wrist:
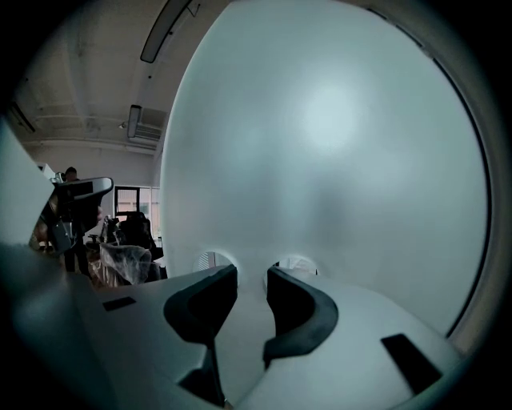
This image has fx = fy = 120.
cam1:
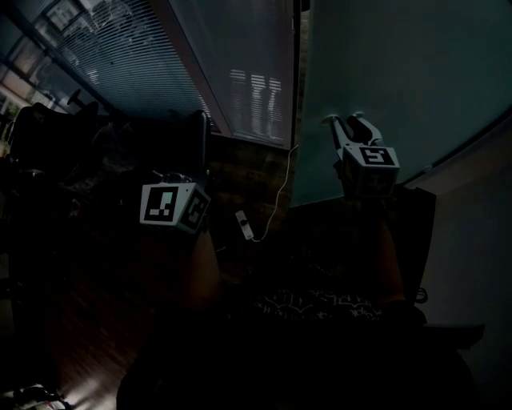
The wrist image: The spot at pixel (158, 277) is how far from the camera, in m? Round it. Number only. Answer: 0.8
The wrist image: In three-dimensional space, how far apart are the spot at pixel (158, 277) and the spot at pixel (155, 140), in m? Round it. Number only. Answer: 3.8
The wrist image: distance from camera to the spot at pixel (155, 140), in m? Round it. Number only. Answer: 2.6
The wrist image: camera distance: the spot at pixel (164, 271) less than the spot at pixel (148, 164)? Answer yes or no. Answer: Yes
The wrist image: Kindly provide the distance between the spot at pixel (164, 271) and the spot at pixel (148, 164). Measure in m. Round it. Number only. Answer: 3.9
